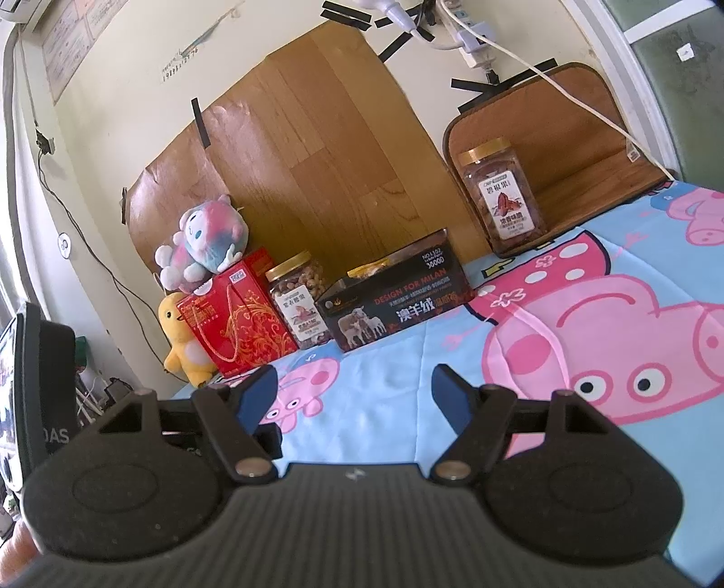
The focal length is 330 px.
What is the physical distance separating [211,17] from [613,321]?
88.6 cm

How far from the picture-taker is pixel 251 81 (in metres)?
0.562

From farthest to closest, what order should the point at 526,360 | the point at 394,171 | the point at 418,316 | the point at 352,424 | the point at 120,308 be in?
1. the point at 120,308
2. the point at 394,171
3. the point at 418,316
4. the point at 352,424
5. the point at 526,360

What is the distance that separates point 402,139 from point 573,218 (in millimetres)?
325

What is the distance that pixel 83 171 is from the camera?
2.419 feet

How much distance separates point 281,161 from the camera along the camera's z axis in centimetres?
62.1

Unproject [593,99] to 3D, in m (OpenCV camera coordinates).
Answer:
(0.446, -0.351, 0.428)

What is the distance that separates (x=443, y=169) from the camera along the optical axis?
0.568 meters

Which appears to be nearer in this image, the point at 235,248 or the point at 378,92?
the point at 378,92

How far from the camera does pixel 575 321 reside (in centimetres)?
24.3

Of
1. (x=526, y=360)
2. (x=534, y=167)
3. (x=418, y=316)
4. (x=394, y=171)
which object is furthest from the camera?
(x=394, y=171)

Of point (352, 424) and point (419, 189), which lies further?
point (419, 189)

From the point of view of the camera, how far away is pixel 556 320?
0.854ft

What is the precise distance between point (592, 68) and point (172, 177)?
3.037 ft

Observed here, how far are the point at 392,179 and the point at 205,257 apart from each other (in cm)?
37.9

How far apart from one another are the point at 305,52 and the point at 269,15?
0.138 metres

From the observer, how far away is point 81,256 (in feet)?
2.357

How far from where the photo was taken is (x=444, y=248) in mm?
394

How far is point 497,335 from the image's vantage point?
0.978ft

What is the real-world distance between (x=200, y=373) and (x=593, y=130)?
0.956m

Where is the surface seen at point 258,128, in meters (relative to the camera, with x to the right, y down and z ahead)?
(-0.187, -0.323, 0.601)

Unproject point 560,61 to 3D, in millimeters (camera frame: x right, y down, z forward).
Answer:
(388, -426, 429)

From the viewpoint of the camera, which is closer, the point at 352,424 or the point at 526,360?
the point at 526,360
